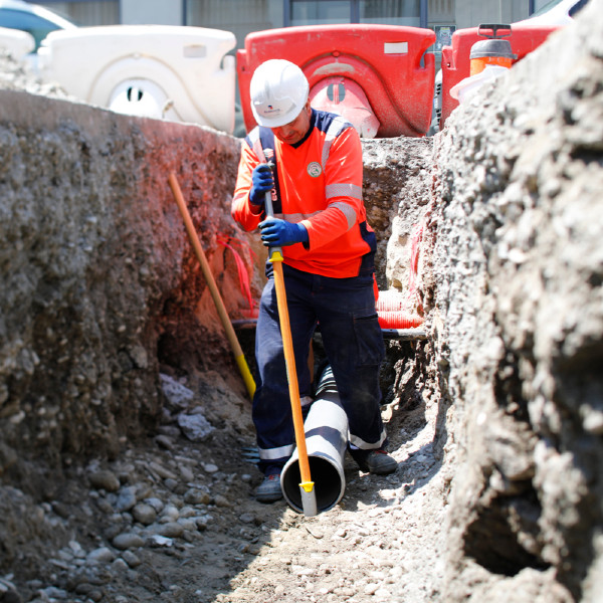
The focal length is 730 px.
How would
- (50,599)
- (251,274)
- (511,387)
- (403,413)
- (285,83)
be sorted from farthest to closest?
1. (251,274)
2. (403,413)
3. (285,83)
4. (50,599)
5. (511,387)

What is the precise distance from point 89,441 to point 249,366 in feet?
5.55

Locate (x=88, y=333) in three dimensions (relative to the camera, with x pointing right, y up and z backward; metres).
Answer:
(-0.91, -0.14, -3.15)

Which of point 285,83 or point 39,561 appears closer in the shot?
point 39,561

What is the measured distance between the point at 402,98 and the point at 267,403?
2.97m

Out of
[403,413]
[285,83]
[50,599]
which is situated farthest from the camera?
[403,413]

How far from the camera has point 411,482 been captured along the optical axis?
3266mm

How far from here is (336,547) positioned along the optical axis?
2.95 metres

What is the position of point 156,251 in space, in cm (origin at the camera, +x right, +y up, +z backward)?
(-77, 26, -386)

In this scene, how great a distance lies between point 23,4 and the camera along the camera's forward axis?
7855 millimetres

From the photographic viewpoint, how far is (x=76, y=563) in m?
2.64

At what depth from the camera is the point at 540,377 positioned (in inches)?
56.1

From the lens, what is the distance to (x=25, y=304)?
9.09 feet

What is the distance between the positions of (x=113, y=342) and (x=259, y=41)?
3009mm

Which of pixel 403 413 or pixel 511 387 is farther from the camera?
pixel 403 413

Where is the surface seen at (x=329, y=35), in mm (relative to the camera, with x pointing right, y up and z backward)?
(204, 1958, -5395)

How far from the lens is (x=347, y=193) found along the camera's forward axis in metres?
3.26

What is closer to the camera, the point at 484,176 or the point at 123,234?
the point at 484,176

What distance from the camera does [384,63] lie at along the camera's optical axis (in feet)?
17.8

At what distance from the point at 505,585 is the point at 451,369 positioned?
991 mm

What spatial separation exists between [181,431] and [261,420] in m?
0.58

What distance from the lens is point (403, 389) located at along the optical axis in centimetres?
426

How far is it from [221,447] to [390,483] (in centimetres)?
96
